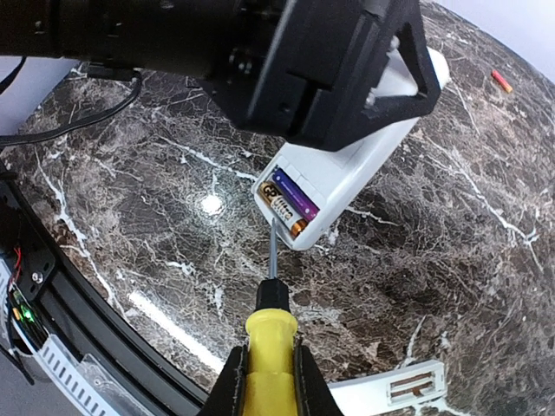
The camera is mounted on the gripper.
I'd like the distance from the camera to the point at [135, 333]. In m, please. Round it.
It's about 0.26 m away.
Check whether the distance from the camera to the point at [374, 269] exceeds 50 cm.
No.
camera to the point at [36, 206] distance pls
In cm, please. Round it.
Its depth is about 31 cm.
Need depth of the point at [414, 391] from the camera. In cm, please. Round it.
Roughly 22 cm from the viewpoint.
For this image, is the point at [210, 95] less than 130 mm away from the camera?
Yes.
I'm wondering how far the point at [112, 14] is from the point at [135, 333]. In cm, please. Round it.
Just about 28 cm.
